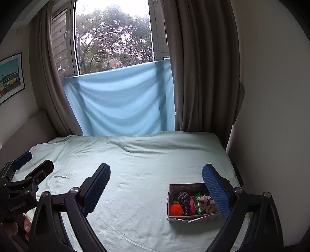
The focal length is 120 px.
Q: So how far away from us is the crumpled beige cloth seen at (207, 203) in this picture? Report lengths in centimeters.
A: 41.2 centimeters
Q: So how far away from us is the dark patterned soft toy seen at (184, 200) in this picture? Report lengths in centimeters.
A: 46.4 centimeters
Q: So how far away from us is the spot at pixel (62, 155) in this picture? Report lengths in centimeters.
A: 88.9 centimeters
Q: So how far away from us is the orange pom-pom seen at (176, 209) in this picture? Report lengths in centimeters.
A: 44.2 centimeters
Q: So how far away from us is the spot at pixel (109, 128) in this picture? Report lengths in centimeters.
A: 129.9 centimeters
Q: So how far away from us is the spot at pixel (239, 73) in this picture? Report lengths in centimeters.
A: 63.6 centimeters
